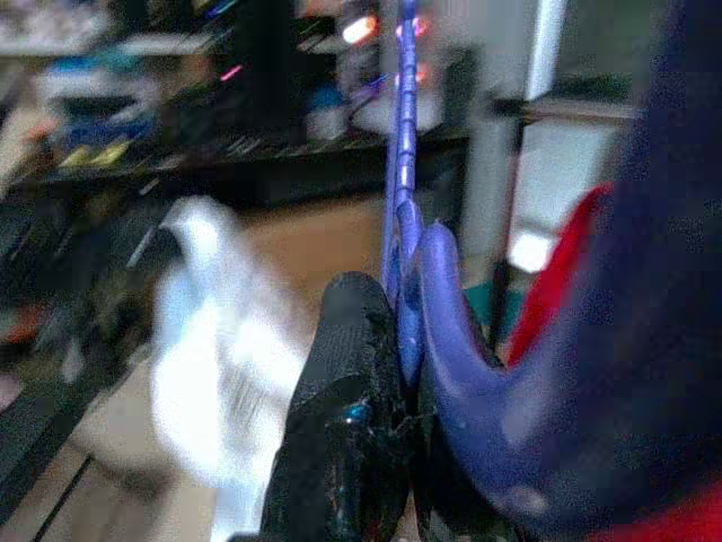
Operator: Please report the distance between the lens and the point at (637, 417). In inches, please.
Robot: 2.1 in
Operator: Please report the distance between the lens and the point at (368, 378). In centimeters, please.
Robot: 6.2 cm
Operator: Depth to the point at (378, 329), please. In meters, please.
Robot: 0.071 m
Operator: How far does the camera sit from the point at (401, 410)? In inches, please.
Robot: 2.5 in
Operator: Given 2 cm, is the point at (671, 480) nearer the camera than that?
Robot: No
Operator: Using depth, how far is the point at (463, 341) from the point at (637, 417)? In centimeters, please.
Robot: 2.2 cm
